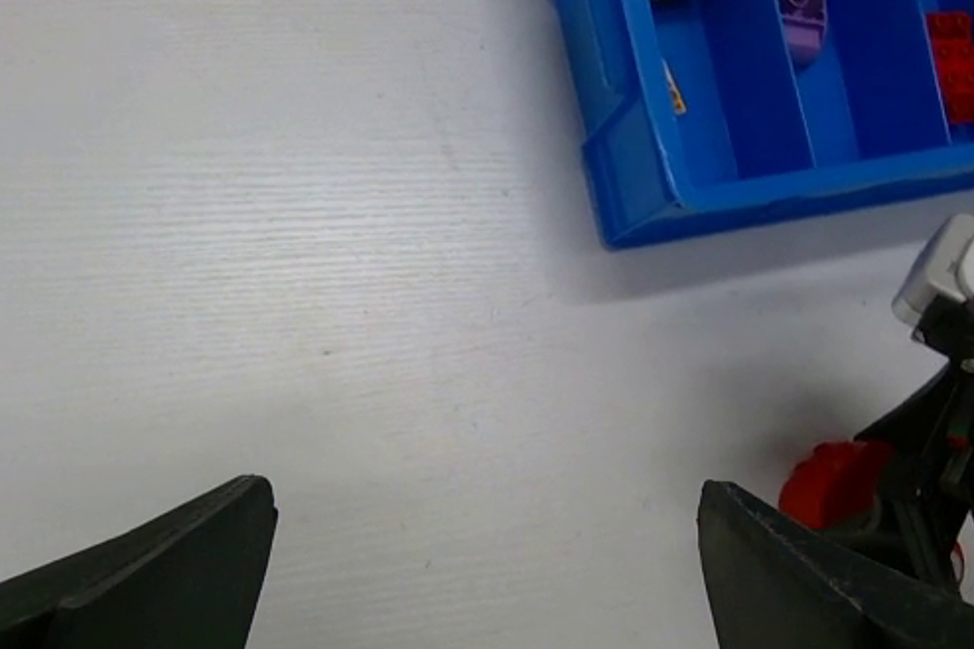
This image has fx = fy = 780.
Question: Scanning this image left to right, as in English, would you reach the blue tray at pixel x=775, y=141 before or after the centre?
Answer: After

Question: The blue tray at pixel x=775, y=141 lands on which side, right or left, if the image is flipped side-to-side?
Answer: Left

